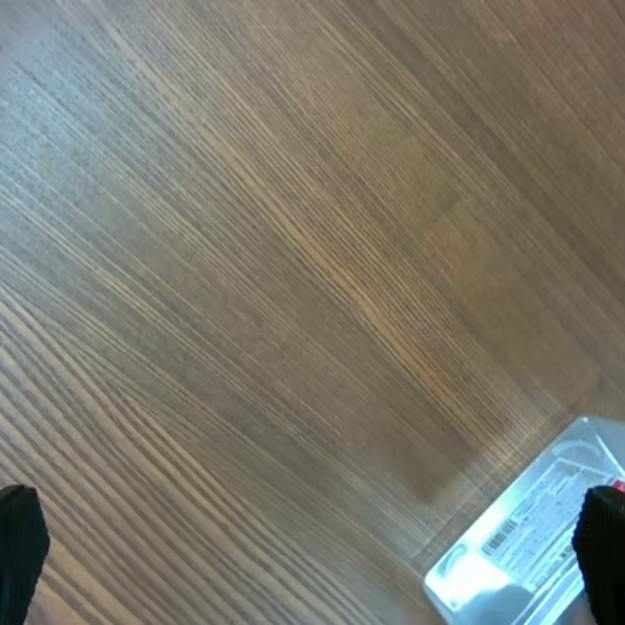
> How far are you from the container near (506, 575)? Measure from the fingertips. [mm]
254 millimeters
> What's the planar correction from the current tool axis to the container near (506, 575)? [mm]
103 millimeters to the right / 186 millimeters down
